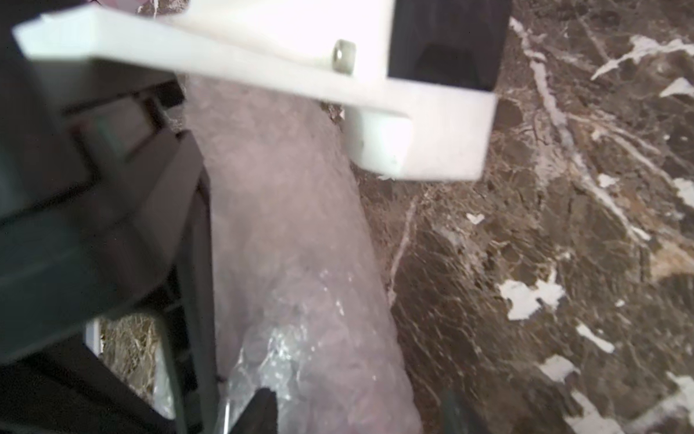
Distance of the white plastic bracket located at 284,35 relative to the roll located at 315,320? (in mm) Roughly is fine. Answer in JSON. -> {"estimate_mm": 74}
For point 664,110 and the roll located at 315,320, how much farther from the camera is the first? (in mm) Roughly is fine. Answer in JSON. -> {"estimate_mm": 38}
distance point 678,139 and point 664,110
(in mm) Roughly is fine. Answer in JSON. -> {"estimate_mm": 14}
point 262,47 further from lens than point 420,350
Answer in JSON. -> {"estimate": false}
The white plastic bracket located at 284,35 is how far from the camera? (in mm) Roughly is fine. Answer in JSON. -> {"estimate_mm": 81}
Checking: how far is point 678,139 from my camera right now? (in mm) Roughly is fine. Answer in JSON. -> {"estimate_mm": 148}
